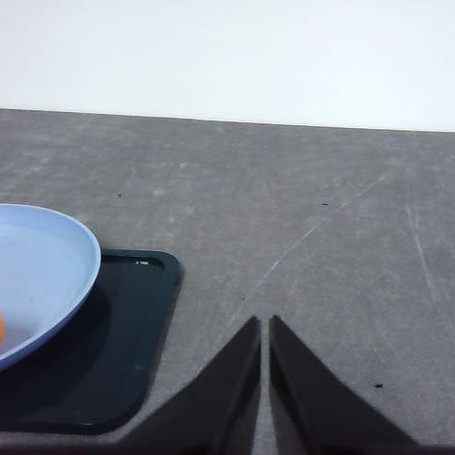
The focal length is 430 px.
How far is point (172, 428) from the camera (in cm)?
6.9
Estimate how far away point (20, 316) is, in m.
0.289
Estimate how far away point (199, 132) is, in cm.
66.6
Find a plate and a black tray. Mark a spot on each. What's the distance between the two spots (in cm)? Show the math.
Plate: at (26, 258), depth ≈ 34.1 cm
Black tray: at (82, 383), depth ≈ 25.0 cm
Difference across the image ≈ 10.6 cm
Depth difference = 34.1 - 25.0 = 9.1 cm
Straight-line distance = √(difference across the image² + depth difference²) = √(10.6² + 9.1²) = 14.0 cm
